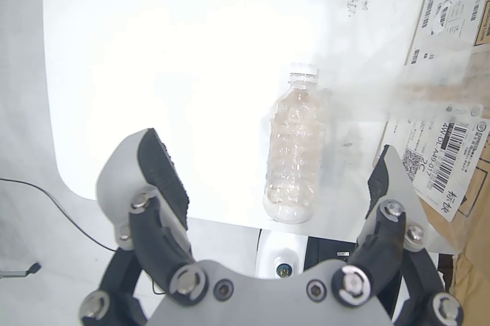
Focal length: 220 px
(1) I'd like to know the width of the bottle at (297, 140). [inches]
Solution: 2 inches wide.
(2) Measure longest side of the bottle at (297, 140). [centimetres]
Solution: 19 centimetres end to end.
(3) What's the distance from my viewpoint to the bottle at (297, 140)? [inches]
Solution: The depth is 9 inches.
